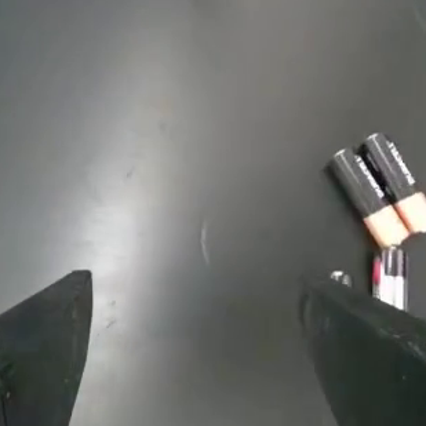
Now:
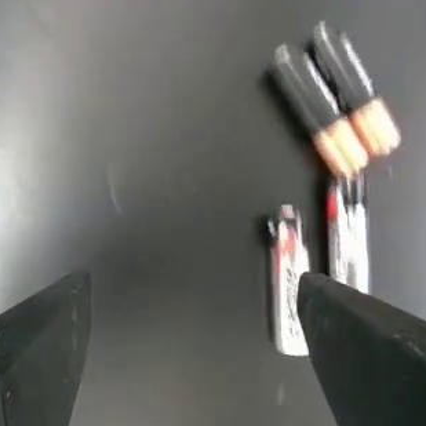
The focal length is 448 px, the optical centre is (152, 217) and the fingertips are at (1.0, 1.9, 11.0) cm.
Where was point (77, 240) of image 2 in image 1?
[174, 280]
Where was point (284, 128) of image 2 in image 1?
[342, 210]
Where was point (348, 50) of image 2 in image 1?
[393, 151]
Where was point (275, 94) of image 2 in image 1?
[334, 182]
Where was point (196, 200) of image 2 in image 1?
[265, 260]
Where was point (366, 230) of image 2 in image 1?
[404, 292]
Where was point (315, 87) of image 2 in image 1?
[363, 178]
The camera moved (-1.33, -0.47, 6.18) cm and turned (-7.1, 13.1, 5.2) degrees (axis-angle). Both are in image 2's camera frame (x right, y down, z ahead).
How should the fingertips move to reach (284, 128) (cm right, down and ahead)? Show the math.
In image 1: (342, 210)
Lens distortion: small
Corrected for the turn = (342, 210) rotated by (7.1, -13.1, -5.2) degrees = (228, 144)
Disparity in x = 228 - 284 = -56 px
Pixels from centre = 228 - 152 = 76 px
Depth = (focal length · move right - pixels from centre · move ahead) / disparity = (448 · (-1.33) - 76 · 6.18) / (-56) = (-595.84 - 469.68) / (-56) = -1065.52 / (-56) = 19.0 cm
Right of the camera = (x - centre x) · depth / focal length = (284 - 152) · 19.0 / 448 = 5.6 cm
Down from the camera = (y - centre y) · depth / focal length = (128 - 217) · 19.0 / 448 = -3.8 cm
From the fingertips = (right, down, depth) - fingertips = (5.6, -3.8, 19.0) - (1.0, 1.9, 11.0) = (4.6, -5.7, 8.0) cm
Between the fingers? no
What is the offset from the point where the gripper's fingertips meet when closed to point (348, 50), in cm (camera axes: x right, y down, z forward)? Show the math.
In image 1: (393, 151)
Lens distortion: small
Corrected for the turn = (393, 151) rotated by (7.1, -13.1, -5.2) degrees = (269, 85)
Disparity in x = 269 - 348 = -79 px
Pixels from centre = 269 - 152 = 117 px
Depth = (focal length · move right - pixels from centre · move ahead) / disparity = (448 · (-1.33) - 117 · 6.18) / (-79) = (-595.84 - 723.06) / (-79) = -1318.9 / (-79) = 16.7 cm
Right of the camera = (x - centre x) · depth / focal length = (348 - 152) · 16.7 / 448 = 7.3 cm
Down from the camera = (y - centre y) · depth / focal length = (50 - 217) · 16.7 / 448 = -6.2 cm
From the fingertips = (right, down, depth) - fingertips = (7.3, -6.2, 16.7) - (1.0, 1.9, 11.0) = (6.3, -8.1, 5.7) cm
Between the fingers? no
